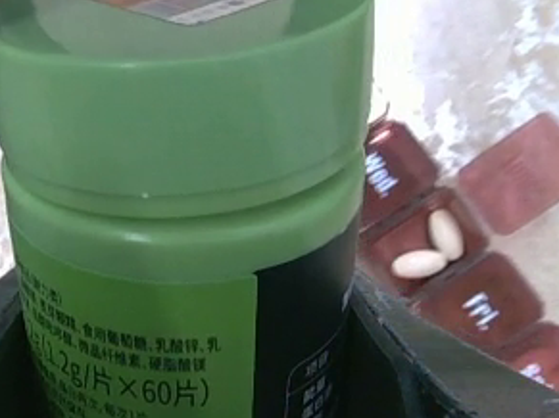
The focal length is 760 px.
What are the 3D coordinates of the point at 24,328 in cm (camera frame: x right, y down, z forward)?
(-3.7, 1.7, 10.6)

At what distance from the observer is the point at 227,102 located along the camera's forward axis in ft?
0.248

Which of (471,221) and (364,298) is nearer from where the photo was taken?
(364,298)

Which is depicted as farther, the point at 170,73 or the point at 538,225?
the point at 538,225

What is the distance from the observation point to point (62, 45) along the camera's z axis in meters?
0.077

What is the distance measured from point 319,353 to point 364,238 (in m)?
0.169

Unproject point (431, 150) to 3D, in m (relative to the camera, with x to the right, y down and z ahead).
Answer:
(0.057, -0.023, 0.296)

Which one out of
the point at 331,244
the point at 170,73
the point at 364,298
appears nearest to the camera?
the point at 170,73

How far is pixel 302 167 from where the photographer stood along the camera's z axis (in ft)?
0.276

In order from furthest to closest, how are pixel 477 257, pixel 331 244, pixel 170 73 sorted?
pixel 477 257, pixel 331 244, pixel 170 73

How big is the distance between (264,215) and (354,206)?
0.016 metres

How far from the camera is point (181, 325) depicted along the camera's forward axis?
88 millimetres

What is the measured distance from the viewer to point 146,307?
8.7 centimetres

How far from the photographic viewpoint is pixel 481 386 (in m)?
0.088

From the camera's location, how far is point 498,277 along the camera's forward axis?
0.265 m

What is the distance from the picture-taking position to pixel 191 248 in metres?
0.083

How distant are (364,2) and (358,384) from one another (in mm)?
58

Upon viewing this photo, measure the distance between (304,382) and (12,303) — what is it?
0.044 meters

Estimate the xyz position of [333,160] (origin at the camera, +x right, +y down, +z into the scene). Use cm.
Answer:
(0.6, -0.6, 8.8)

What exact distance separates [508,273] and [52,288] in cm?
20.3

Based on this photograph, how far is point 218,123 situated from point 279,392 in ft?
0.130

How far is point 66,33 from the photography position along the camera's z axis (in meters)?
0.080

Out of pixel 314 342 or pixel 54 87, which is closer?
pixel 54 87
